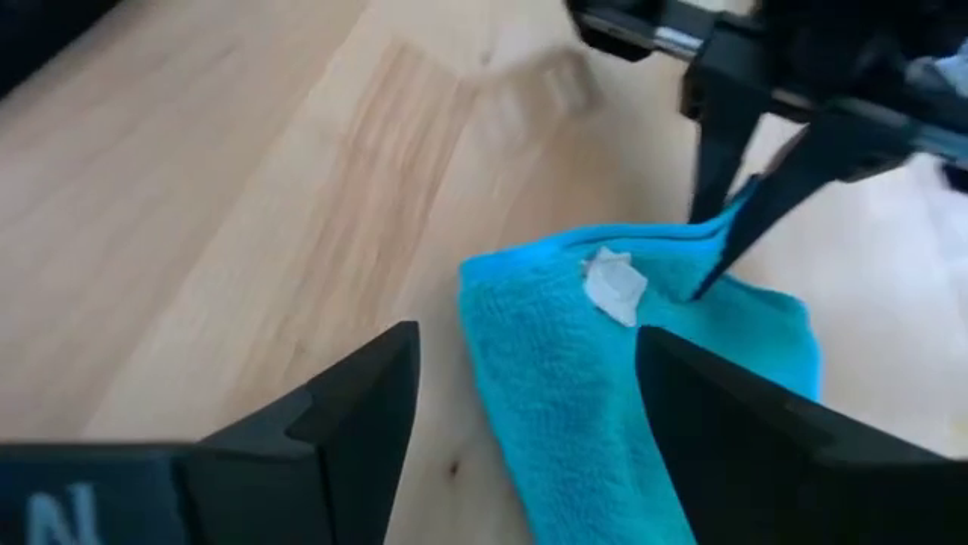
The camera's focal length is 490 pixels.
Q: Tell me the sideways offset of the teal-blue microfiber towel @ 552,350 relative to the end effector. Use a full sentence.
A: The lateral offset of the teal-blue microfiber towel @ 552,350 from the gripper fingertips is 0.8 centimeters to the right.
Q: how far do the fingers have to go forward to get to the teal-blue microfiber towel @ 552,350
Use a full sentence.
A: In the gripper's forward direction, the gap from the tips to the teal-blue microfiber towel @ 552,350 measures 3.1 centimeters.
